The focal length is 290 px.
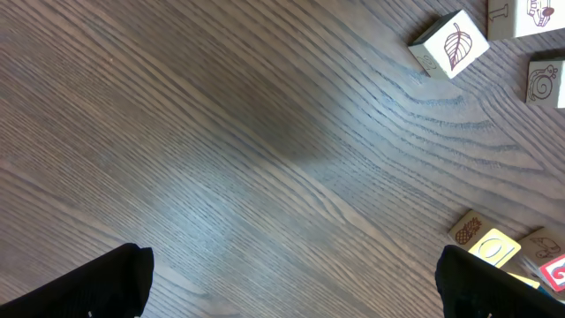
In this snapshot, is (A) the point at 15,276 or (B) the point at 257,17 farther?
(A) the point at 15,276

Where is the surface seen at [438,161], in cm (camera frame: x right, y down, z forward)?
(12.5, 0.1, 23.1)

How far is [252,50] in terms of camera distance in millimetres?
215

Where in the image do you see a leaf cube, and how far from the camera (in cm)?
[449,46], 17.7 cm

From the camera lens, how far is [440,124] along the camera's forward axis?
0.223 meters

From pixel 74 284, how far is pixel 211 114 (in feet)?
0.586

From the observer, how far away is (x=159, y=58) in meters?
0.220

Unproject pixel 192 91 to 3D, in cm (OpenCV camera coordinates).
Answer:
(-7.2, -5.4, 22.6)

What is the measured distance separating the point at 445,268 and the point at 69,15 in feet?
0.939

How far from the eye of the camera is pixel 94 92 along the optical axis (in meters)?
0.231

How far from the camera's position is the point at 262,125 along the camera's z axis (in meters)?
0.231

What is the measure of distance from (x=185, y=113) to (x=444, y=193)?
0.735ft

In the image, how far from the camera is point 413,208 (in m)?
0.245

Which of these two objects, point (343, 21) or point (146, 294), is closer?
point (146, 294)

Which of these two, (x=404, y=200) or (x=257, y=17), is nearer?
(x=257, y=17)

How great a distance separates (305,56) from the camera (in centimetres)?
21.4

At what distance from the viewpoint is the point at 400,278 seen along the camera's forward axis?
0.267m

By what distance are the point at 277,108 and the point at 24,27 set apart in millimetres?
205
